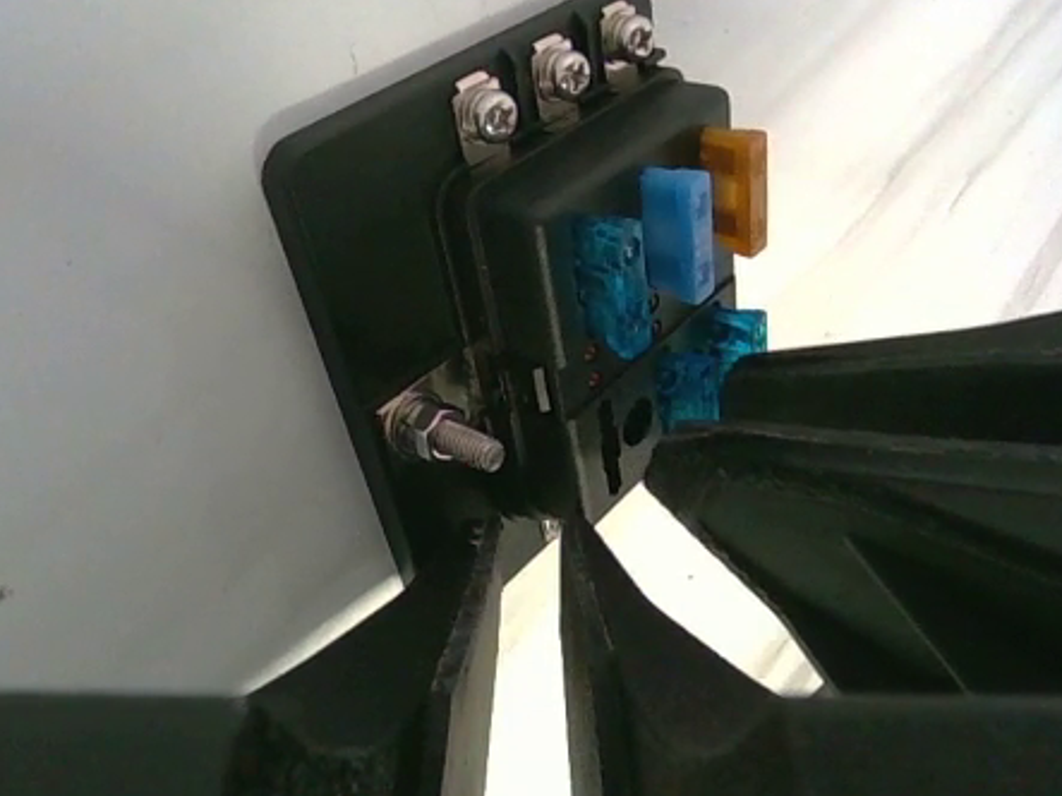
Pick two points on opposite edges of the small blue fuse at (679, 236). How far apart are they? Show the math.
True size ≈ 1.8 cm
Edge pixels: (675, 169), (683, 301)
Size in the image = √((683 - 675)² + (301 - 169)²) = 132 px
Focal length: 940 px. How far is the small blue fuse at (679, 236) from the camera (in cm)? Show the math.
Distance from the camera = focal length · true size / size in the image = 940 · 1.8 / 132 = 12.8 cm
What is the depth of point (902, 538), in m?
0.10
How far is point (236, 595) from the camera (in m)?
0.12
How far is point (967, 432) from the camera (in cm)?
11.8
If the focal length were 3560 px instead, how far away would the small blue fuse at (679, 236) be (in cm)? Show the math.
Distance from the camera = focal length · true size / size in the image = 3560 · 1.8 / 132 = 48.5 cm
